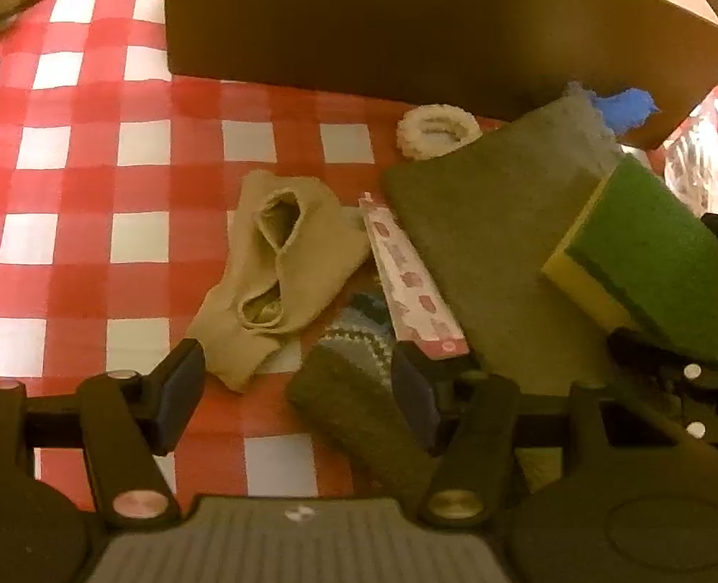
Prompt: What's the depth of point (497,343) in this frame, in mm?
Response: Roughly 222 mm.

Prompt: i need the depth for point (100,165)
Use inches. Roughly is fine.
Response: I'd say 9 in.

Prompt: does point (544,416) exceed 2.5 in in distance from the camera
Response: Yes

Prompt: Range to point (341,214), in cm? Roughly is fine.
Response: Approximately 25 cm.

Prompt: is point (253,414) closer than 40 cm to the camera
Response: Yes

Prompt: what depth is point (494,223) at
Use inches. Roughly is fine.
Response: It's about 10 in away.

